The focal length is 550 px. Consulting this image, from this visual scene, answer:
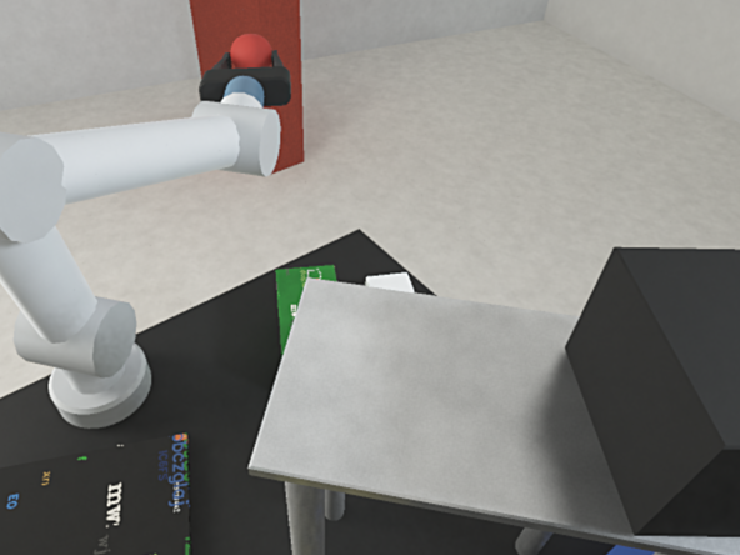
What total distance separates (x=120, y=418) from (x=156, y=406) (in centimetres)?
3.7

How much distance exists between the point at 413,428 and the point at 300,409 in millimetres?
52

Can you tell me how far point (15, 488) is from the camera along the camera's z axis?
0.495 meters

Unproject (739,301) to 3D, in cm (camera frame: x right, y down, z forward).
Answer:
(14.2, 0.9, 22.1)

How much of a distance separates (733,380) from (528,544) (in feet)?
1.132

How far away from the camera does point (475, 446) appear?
24.9 cm

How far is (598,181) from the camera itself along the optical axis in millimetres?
2476

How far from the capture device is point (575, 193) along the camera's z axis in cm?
240.6

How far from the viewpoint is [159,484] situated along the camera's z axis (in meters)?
0.508

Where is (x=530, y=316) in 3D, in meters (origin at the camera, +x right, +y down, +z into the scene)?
(0.087, 0.021, 0.306)

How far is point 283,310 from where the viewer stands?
57.5 centimetres

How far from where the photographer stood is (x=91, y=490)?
49.9 cm

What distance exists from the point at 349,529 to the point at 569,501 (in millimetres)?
318

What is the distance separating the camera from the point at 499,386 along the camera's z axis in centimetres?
27.2
